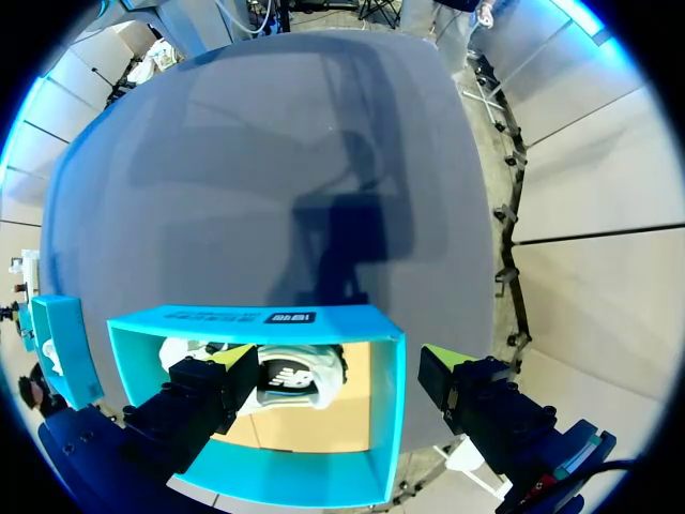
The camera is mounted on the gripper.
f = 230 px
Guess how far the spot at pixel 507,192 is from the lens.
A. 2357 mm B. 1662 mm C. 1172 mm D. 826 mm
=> C
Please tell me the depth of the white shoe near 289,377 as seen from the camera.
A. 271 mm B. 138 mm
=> A
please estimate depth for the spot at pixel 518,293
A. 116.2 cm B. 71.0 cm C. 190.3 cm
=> A
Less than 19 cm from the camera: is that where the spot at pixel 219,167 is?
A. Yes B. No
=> B
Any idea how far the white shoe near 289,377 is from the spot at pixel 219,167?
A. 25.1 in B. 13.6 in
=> B
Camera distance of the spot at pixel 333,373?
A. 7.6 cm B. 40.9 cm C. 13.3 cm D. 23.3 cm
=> D
